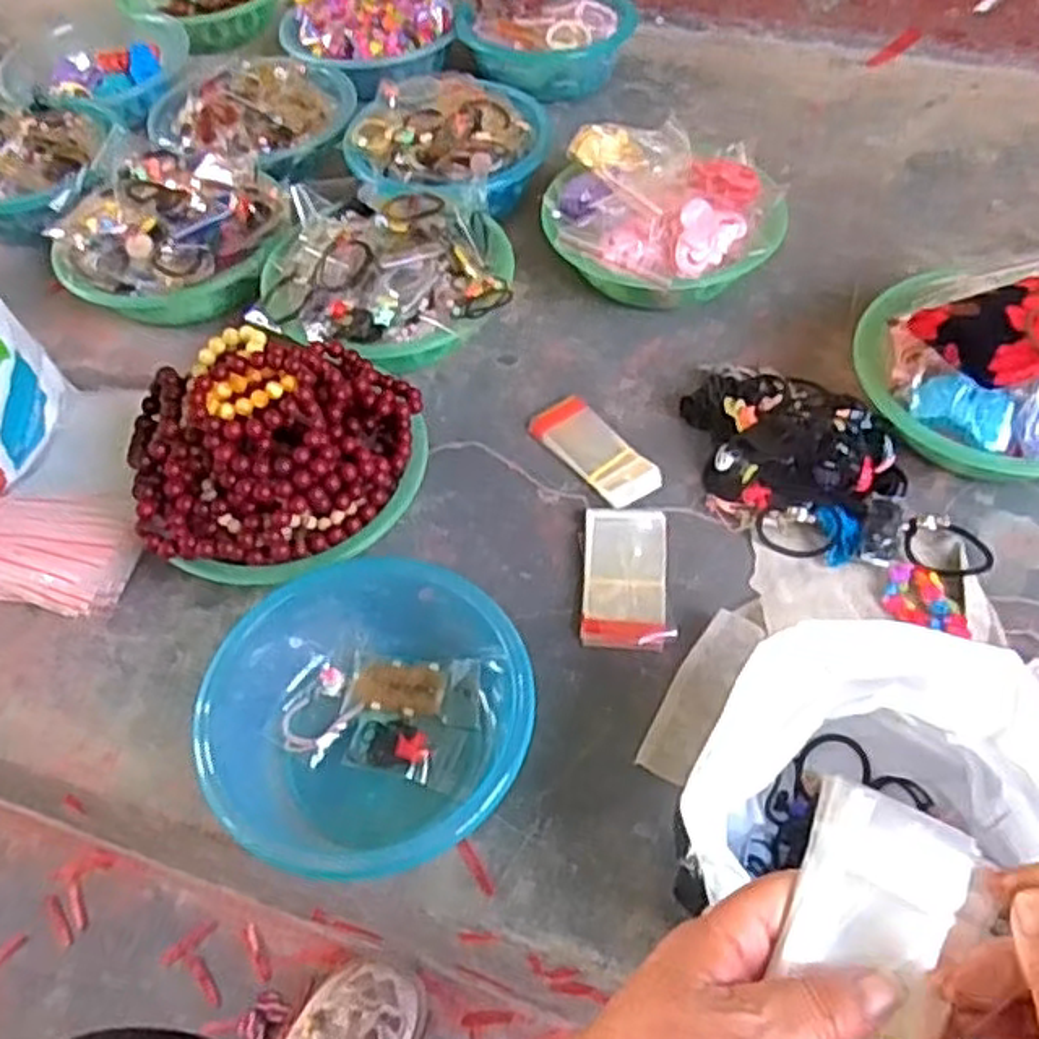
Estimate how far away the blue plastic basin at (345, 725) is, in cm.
67.1
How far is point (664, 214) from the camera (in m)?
0.898
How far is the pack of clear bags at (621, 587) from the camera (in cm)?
75.3
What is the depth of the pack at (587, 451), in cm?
83.5
